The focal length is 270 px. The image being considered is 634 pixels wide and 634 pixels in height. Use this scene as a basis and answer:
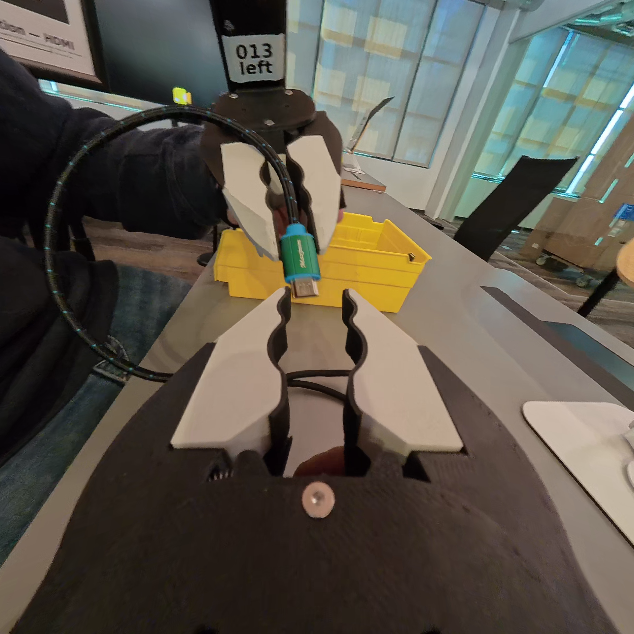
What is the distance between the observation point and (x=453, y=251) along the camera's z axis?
818 millimetres

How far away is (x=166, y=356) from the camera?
0.279 m

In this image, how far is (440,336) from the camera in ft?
1.311

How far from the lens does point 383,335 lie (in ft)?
0.322

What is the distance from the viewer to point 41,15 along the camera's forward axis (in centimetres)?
46.5

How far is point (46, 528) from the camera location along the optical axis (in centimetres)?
15.5

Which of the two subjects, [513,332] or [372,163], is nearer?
[513,332]

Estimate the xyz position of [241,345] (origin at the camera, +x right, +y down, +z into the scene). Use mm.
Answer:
(-26, 10, 93)

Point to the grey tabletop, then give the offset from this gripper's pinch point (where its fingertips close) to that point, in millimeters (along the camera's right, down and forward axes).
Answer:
[446,342], offset (189, 53, 237)

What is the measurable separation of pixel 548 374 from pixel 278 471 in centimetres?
38.6

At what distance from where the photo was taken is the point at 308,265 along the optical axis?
14.0cm

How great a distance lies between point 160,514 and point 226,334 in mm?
58

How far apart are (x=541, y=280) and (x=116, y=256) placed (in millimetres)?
4005

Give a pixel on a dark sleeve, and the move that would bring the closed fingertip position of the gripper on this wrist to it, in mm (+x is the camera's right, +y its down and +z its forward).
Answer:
(120,178), offset (-211, -133, 132)

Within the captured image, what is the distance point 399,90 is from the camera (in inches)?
163.34

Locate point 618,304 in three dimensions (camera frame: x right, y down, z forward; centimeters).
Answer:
(307.5, -12.3, 270.9)

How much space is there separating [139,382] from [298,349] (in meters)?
0.163

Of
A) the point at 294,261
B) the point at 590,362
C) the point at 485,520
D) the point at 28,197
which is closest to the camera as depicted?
the point at 485,520

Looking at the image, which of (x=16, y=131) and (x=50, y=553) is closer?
(x=50, y=553)
